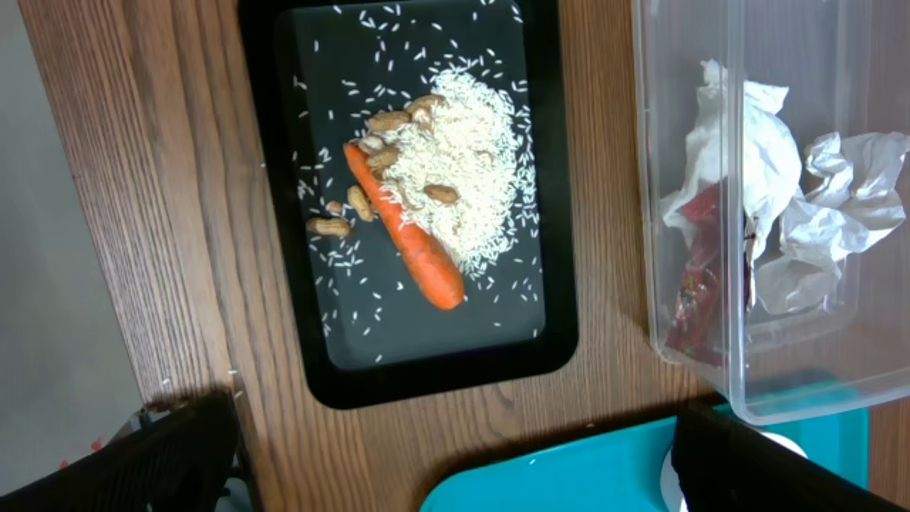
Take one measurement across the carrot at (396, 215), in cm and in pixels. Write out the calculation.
True span ≈ 12.8 cm
Edges: (348, 144), (456, 305)
Span in pixels = √((456 - 348)² + (305 - 144)²) = 194 px
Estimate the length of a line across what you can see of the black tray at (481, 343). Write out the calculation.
True span ≈ 20.5 cm
Edges: (274, 205), (568, 185)
Span in pixels = √((568 - 274)² + (205 - 185)²) = 295 px
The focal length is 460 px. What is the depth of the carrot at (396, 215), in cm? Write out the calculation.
Distance from the camera = focal length · true span / span in pixels = 460 · 12.8 / 194 = 30.4 cm
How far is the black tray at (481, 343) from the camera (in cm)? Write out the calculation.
Distance from the camera = focal length · true span / span in pixels = 460 · 20.5 / 295 = 32.0 cm
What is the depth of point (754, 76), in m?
0.342
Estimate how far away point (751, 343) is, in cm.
38.3
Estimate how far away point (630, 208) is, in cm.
35.3
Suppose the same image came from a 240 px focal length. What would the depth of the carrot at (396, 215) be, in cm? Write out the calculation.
Distance from the camera = focal length · true span / span in pixels = 240 · 12.8 / 194 = 15.8 cm
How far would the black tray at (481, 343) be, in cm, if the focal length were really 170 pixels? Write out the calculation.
Distance from the camera = focal length · true span / span in pixels = 170 · 20.5 / 295 = 11.8 cm
